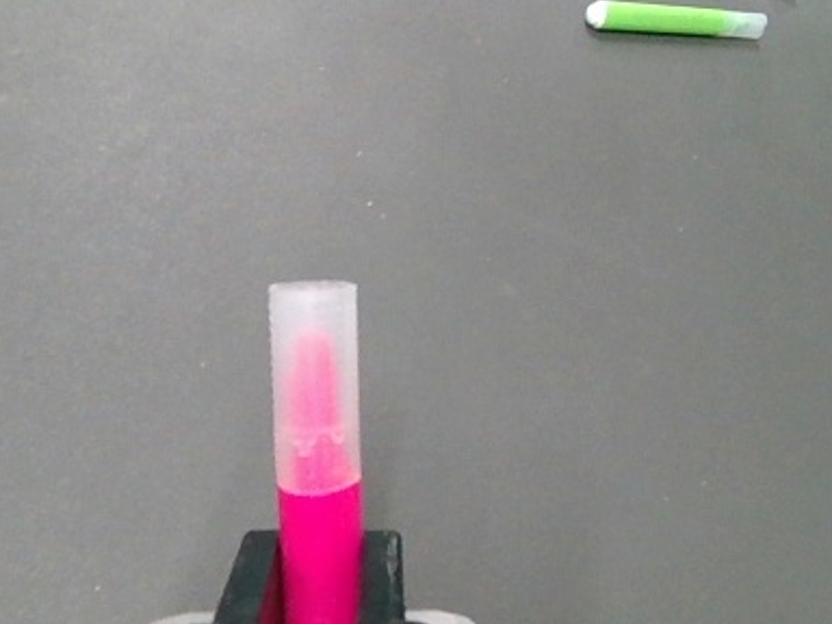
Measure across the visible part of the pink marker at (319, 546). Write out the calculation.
Physical size ≈ 1.4 cm
Opposite edges: (281, 548), (359, 545)
Size in pixels = √((359 − 281)² + (548 − 545)²) = 78 px
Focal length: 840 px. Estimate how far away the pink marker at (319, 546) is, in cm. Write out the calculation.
Depth = focal length × physical size ÷ size in pixels = 840 × 1.4 ÷ 78 = 15.1 cm
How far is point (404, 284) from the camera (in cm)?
35.4
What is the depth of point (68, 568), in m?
0.259
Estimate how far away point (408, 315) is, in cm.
34.7
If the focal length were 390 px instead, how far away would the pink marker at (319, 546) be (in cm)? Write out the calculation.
Depth = focal length × physical size ÷ size in pixels = 390 × 1.4 ÷ 78 = 7.0 cm
